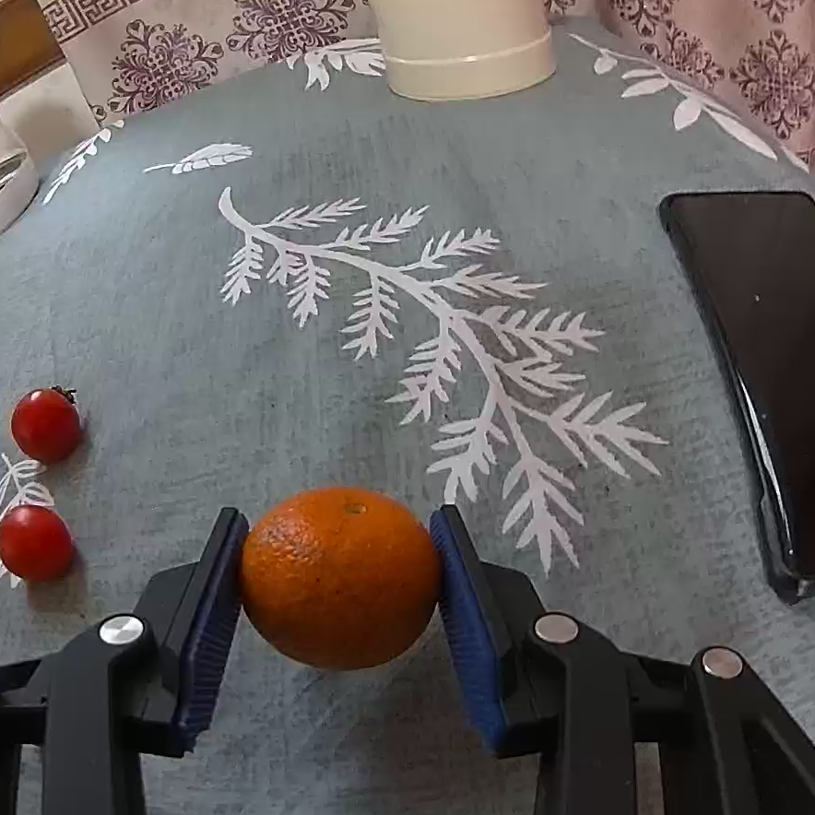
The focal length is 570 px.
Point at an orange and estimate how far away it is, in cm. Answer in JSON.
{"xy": [341, 569], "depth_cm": 9.7}
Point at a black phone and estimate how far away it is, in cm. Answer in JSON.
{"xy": [812, 320], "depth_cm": 13.6}
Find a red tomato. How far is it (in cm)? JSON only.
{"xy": [44, 419], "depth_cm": 20.2}
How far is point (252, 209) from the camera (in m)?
0.293
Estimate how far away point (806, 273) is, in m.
0.148
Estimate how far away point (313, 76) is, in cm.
43.9
